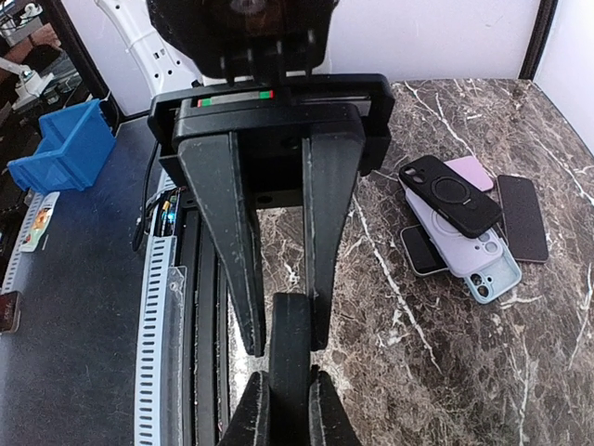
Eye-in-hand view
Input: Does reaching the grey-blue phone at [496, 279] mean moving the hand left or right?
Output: Right.
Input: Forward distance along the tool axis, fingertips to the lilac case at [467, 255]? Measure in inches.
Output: 8.9 inches.
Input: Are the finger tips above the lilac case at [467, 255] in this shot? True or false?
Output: False.
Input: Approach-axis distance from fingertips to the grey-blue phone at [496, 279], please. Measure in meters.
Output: 0.209 meters.
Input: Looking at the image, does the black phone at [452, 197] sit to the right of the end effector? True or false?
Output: True.
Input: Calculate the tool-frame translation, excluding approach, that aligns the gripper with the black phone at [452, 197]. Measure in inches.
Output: 8.3 inches right, then 1.7 inches down.
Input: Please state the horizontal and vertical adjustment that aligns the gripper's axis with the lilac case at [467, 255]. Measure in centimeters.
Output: 21.0 centimeters right, then 9.2 centimeters down.
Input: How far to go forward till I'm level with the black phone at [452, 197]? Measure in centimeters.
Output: 29.4 centimeters.
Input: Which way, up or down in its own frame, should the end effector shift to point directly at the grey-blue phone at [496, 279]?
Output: Down.
